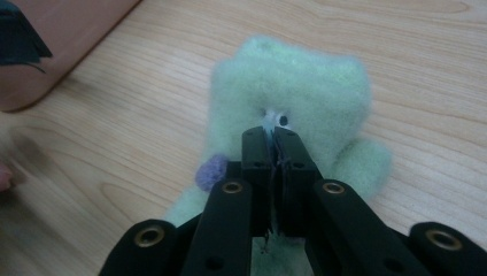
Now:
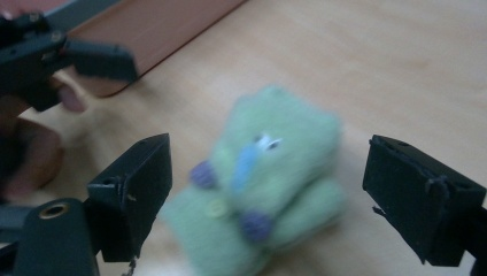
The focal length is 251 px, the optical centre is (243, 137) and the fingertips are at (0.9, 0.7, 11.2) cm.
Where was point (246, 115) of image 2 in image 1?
[237, 83]
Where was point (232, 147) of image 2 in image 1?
[235, 131]
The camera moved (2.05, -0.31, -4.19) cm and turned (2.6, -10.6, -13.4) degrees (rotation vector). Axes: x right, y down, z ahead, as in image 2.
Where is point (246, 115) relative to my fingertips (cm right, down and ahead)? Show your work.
Match in image 1: (237, 83)
Lens distortion: small
Corrected for the turn = (237, 83) rotated by (-2.6, 10.6, 13.4) degrees = (295, 99)
Parallax in x = 295 − 246 = 49 px
Pixels from centre = 295 − 243 = 52 px
Depth = (focal length × move right − pixels from centre × move ahead) ÷ parallax = (251 × 2.05 − 52 × (-4.19)) ÷ 49 = (514.55 − (-217.88)) ÷ 49 = 732.43 ÷ 49 = 14.9 cm
Right of the camera = (x − centre x) × depth ÷ focal length = (246 − 243) × 14.9 ÷ 251 = 0.2 cm
Down from the camera = (y − centre y) × depth ÷ focal length = (115 − 137) × 14.9 ÷ 251 = -1.3 cm
From the fingertips = (right, down, depth) − fingertips = (0.2, -1.3, 14.9) − (0.9, 0.7, 11.2) = (-0.7, -2.0, 3.7) cm
Is that point where the fingertips would close? no
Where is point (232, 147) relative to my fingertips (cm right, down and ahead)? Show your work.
Match in image 1: (235, 131)
Lens distortion: small
Corrected for the turn = (235, 131) rotated by (-2.6, 10.6, 13.4) degrees = (282, 146)
Parallax in x = 282 − 232 = 50 px
Pixels from centre = 282 − 243 = 39 px
Depth = (focal length × move right − pixels from centre × move ahead) ÷ parallax = (251 × 2.05 − 39 × (-4.19)) ÷ 50 = (514.55 − (-163.41)) ÷ 50 = 677.96 ÷ 50 = 13.6 cm
Right of the camera = (x − centre x) × depth ÷ focal length = (232 − 243) × 13.6 ÷ 251 = -0.6 cm
Down from the camera = (y − centre y) × depth ÷ focal length = (147 − 137) × 13.6 ÷ 251 = 0.5 cm
From the fingertips = (right, down, depth) − fingertips = (-0.6, 0.5, 13.6) − (0.9, 0.7, 11.2) = (-1.5, -0.2, 2.4) cm
Is that point where the fingertips would close? no
